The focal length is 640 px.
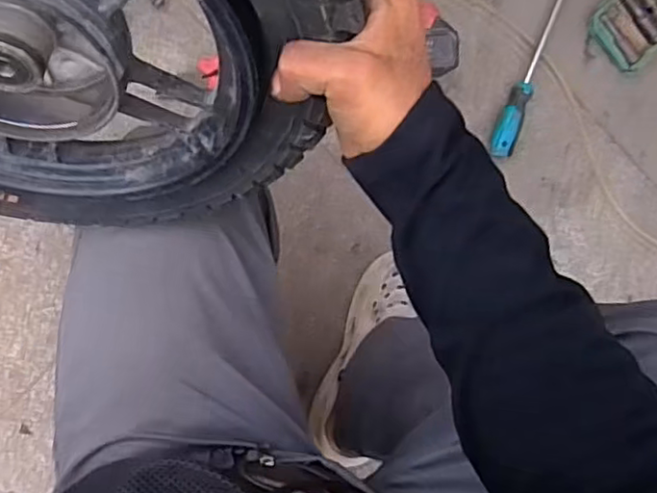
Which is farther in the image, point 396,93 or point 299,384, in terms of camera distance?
point 299,384

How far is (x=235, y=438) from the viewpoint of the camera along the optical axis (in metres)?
0.50

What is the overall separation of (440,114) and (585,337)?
14.4 centimetres

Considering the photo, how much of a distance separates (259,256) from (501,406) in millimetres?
246

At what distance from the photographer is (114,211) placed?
45.6cm

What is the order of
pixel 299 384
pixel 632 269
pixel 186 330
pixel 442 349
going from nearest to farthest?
1. pixel 442 349
2. pixel 186 330
3. pixel 299 384
4. pixel 632 269

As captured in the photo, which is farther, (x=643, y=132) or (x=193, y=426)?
(x=643, y=132)

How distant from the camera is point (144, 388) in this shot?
1.563 feet

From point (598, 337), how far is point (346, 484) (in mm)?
212

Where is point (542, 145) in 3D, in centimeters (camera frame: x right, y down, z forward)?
(29.5, -14.0, 89.7)

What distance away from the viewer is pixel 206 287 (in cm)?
49.1

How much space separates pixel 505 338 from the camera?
0.34 metres

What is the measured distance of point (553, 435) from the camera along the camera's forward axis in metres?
0.33

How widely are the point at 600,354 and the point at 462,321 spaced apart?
0.08 metres

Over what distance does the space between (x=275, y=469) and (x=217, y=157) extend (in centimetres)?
22.4

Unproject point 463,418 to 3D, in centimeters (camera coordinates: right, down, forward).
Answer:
(7.6, 9.8, 37.6)

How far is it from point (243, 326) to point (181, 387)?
0.07 metres

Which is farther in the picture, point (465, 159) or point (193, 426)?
point (193, 426)

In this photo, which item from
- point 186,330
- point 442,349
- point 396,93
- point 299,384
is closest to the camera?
point 396,93

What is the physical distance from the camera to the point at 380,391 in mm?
748

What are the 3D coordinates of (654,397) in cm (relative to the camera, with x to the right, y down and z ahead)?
(17.4, 8.0, 35.7)

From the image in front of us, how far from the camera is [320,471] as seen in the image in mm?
480

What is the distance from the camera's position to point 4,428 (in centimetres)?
80.3
